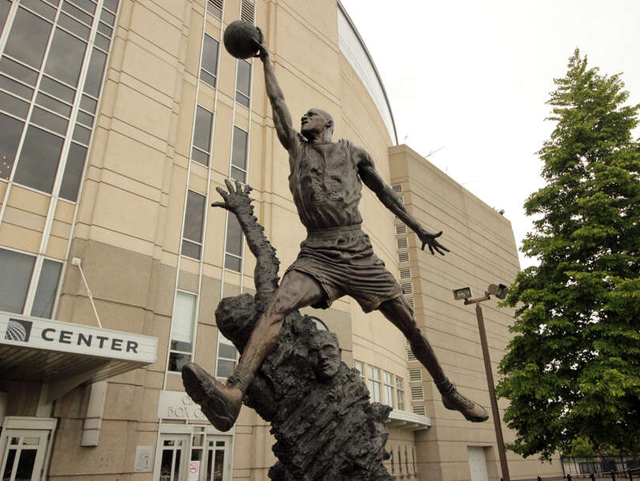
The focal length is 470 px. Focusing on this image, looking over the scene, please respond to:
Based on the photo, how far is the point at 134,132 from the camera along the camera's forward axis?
1349 centimetres

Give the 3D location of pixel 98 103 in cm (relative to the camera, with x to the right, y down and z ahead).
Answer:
(-626, -385, 1333)

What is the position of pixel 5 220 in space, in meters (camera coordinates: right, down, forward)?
(-7.11, -0.45, 10.68)

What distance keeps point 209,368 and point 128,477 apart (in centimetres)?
350

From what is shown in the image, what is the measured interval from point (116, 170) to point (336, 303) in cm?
956

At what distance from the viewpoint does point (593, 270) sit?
12.8m

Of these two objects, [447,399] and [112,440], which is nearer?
[447,399]

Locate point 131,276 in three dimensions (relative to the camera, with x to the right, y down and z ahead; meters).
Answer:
(-4.83, 0.92, 12.14)

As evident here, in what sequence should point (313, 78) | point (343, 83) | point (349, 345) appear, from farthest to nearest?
point (343, 83), point (313, 78), point (349, 345)

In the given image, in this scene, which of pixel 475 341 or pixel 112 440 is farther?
pixel 475 341

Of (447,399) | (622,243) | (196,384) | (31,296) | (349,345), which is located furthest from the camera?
(349,345)

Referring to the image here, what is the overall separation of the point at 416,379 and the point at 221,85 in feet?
67.4

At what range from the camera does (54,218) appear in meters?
11.5

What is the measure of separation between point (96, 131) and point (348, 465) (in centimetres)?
1220

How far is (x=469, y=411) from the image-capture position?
4.29 meters

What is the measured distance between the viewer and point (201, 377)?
2578mm

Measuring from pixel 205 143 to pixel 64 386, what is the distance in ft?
29.5

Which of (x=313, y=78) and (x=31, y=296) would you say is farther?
(x=313, y=78)

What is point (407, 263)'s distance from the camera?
101ft

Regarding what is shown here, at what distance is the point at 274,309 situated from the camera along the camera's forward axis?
129 inches

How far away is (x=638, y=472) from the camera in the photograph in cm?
2182

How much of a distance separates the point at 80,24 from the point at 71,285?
25.5 ft

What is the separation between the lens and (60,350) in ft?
28.0
